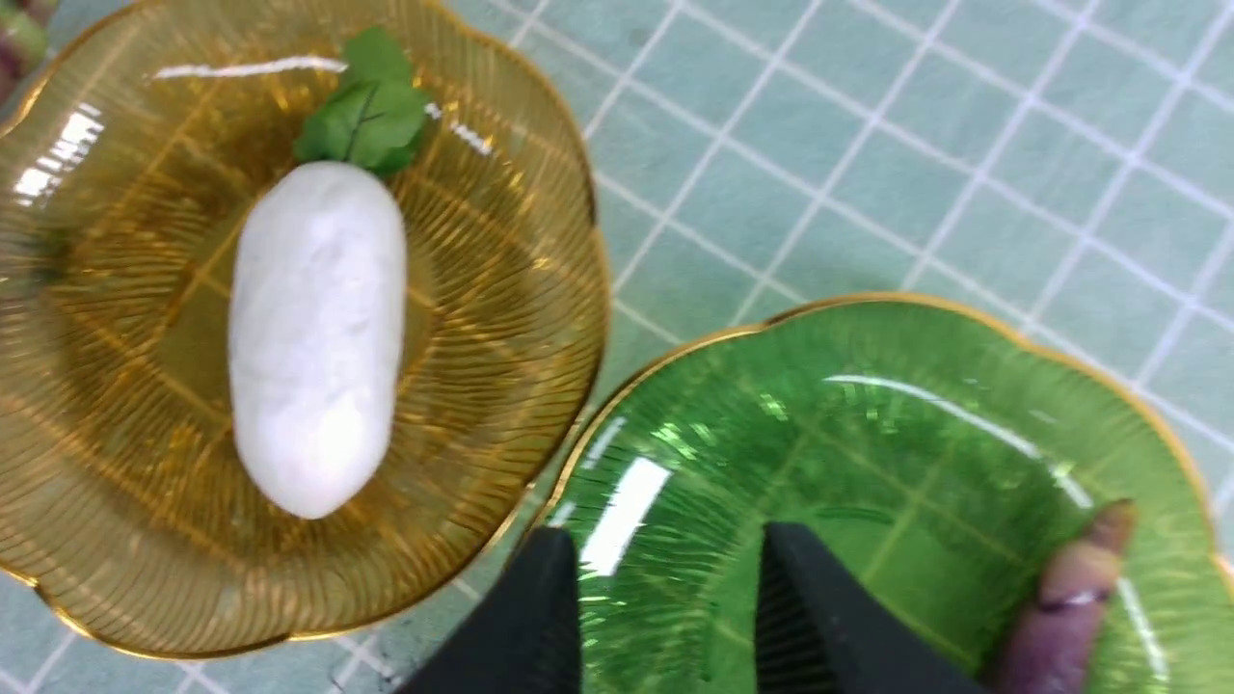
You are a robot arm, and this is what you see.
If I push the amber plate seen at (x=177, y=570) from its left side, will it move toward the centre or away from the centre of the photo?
toward the centre
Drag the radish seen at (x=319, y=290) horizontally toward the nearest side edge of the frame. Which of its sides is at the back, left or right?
right
